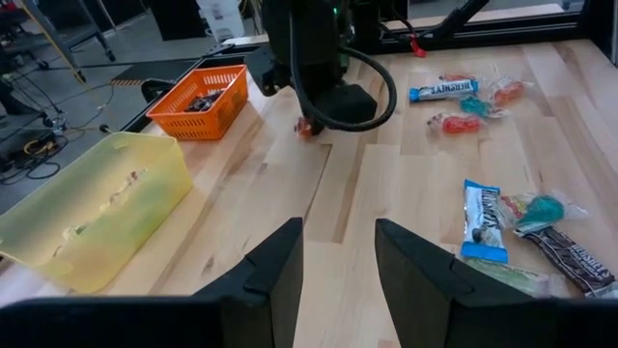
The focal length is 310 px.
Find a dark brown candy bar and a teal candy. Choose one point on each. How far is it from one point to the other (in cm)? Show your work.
Dark brown candy bar: pixel (589, 275), depth ≈ 22.7 cm
Teal candy: pixel (546, 209), depth ≈ 27.4 cm
Gap across the image ≈ 4.4 cm
Depth gap = 27.4 - 22.7 = 4.7 cm
Total distance = √(gap across the image² + depth gap²) = √(4.4² + 4.7²) = 6.4 cm
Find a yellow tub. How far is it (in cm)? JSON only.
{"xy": [82, 261], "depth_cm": 28.6}
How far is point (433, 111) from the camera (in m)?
0.43
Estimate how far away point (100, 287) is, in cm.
31.2
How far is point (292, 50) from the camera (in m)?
0.27
